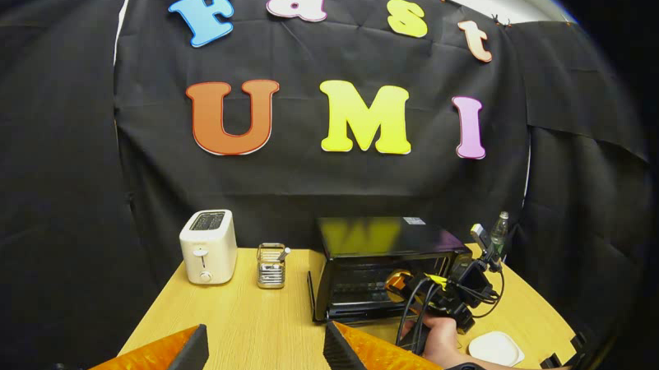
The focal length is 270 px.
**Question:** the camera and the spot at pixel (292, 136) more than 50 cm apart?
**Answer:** Yep.

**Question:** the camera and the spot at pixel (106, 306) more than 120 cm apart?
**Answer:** Nope.

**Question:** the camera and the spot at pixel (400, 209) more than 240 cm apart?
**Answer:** Nope.

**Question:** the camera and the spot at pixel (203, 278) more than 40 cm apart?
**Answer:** Yep.

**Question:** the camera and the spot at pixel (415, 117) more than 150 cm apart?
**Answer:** Nope.

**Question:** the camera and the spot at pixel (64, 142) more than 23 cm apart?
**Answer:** Yep.

